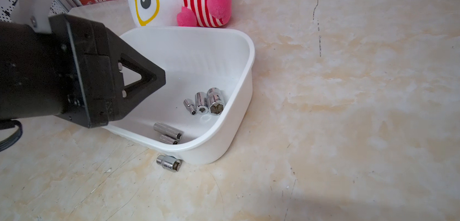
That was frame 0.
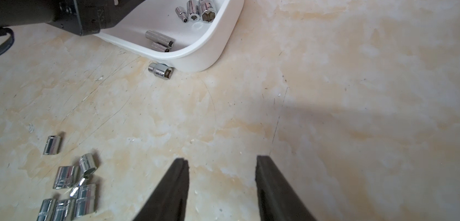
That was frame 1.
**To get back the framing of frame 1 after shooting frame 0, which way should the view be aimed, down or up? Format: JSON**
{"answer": "down"}

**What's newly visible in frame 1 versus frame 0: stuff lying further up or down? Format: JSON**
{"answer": "down"}

